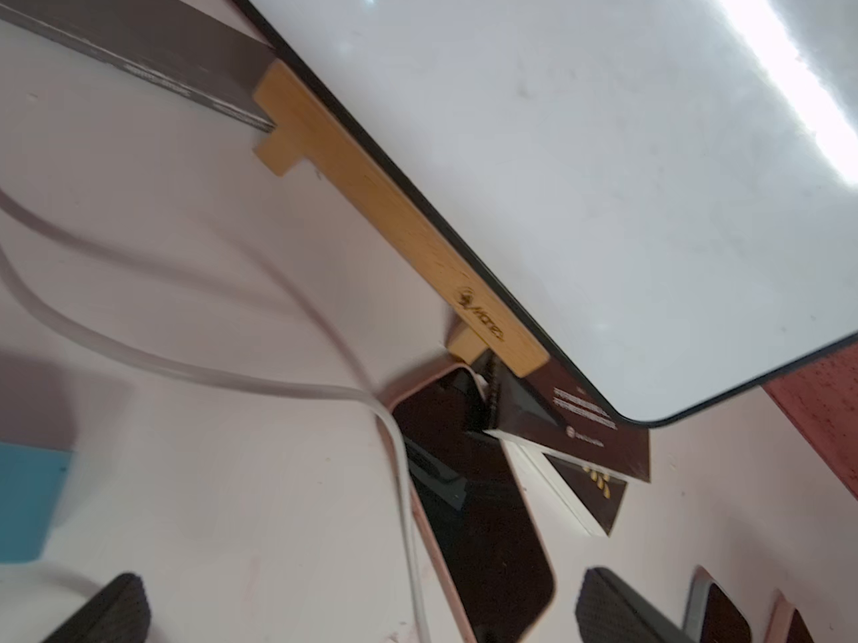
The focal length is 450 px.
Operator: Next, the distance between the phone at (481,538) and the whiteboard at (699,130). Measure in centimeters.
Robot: The direct distance between the phone at (481,538) and the whiteboard at (699,130) works out to 21.4 cm.
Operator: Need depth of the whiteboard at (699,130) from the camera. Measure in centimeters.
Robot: The depth of the whiteboard at (699,130) is 18.8 cm.
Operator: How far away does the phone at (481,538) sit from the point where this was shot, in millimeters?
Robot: Looking through the camera, the phone at (481,538) is about 256 mm away.
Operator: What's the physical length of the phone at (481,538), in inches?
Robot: The longest side of the phone at (481,538) is approximately 5.9 in.
